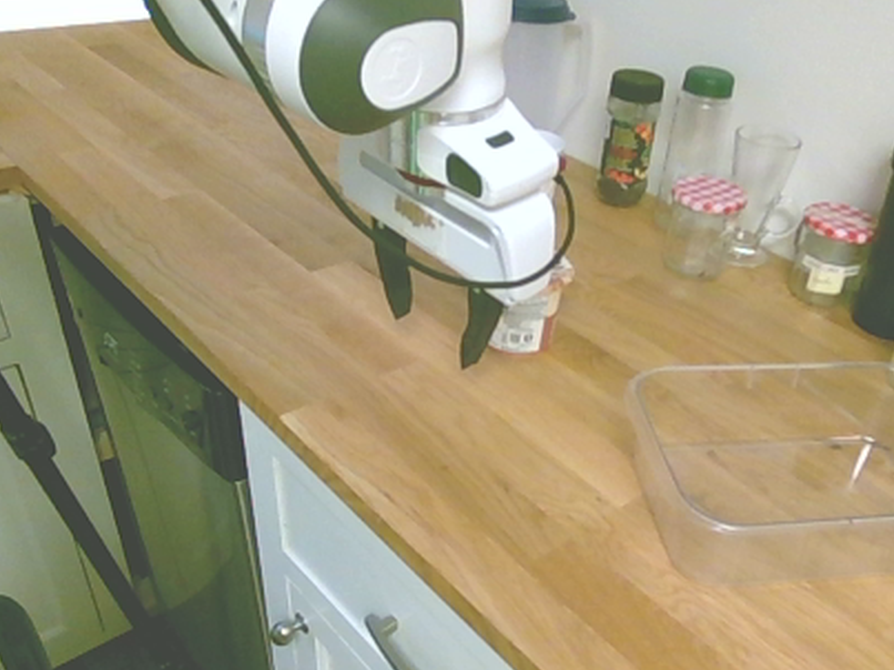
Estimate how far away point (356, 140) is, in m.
0.639
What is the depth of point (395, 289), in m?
0.713
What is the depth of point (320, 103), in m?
0.453
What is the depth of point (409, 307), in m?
0.738
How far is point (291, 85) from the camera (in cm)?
45.5
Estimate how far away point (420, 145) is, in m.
0.554
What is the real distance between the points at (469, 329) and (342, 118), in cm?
22.9
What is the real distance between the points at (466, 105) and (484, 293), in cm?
13.8
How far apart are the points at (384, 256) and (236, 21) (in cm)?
25.7
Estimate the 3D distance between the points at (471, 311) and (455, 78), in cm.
19.4
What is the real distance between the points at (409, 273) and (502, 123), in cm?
18.5
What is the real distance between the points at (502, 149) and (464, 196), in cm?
3.9
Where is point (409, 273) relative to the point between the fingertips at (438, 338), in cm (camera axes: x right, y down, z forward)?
-2.3, -5.2, -0.9
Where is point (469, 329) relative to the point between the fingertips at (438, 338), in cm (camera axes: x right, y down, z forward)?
3.0, -0.2, -5.8
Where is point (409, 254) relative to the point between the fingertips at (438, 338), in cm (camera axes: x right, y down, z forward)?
-2.1, -6.6, -2.2
